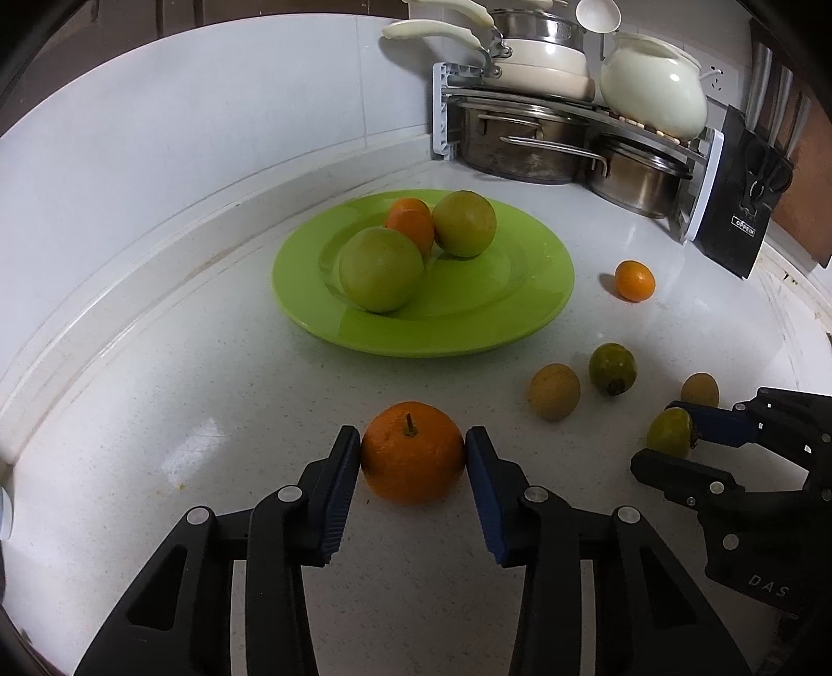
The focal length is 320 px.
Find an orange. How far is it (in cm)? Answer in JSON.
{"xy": [411, 446], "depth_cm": 10.4}
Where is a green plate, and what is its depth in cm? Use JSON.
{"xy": [486, 301], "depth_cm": 19.5}
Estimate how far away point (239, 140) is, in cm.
22.8
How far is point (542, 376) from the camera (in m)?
0.14
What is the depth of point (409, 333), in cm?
16.8
